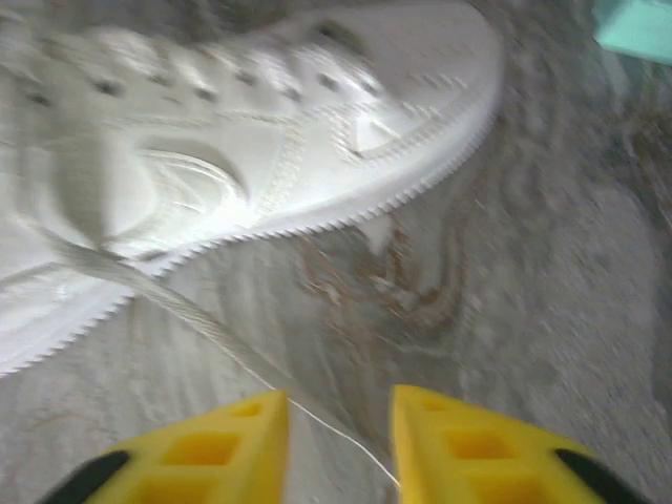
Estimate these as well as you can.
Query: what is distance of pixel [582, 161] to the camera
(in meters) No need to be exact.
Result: 0.21 meters
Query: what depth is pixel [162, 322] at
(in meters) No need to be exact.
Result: 0.18 meters
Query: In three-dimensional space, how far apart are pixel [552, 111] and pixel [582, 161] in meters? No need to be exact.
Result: 0.03 meters
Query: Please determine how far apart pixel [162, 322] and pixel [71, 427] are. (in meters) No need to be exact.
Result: 0.05 meters
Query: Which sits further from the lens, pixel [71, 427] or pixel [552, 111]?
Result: pixel [552, 111]
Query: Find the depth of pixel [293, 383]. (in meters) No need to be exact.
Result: 0.17 meters
